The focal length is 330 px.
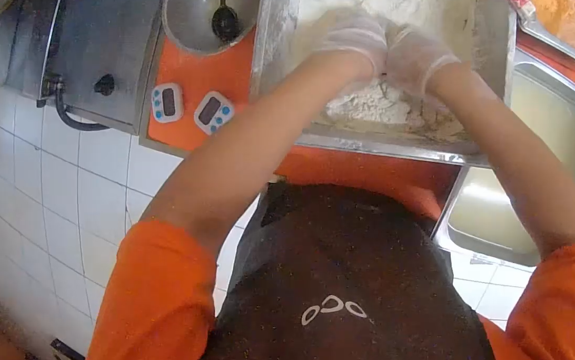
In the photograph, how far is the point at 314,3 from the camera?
0.460 metres

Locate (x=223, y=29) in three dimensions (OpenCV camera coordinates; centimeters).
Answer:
(-11.3, -24.4, 48.8)

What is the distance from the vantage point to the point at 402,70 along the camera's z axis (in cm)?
36.6

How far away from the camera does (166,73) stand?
1.762ft

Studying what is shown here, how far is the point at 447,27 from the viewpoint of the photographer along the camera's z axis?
1.456 feet

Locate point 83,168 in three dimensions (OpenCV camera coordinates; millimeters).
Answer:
(-1215, -42, 1643)

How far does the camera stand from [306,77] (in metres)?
0.312

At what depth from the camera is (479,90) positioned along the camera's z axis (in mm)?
300

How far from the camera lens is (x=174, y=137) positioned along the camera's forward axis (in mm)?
547

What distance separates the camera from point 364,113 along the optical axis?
1.472 feet

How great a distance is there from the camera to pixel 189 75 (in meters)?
0.541
